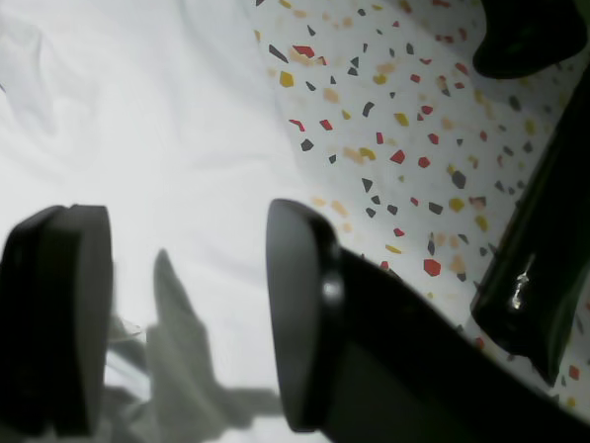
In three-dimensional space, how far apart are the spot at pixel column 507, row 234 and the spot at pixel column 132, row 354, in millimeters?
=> Looks like 309 millimeters.
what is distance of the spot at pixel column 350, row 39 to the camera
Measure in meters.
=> I'd estimate 0.427 meters.
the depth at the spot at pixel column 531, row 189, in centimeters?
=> Its depth is about 48.3 centimeters.
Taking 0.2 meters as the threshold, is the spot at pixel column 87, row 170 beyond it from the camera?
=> Yes
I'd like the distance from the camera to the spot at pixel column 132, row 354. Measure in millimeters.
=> Looks like 261 millimeters.
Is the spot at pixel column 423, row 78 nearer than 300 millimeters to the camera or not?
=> No
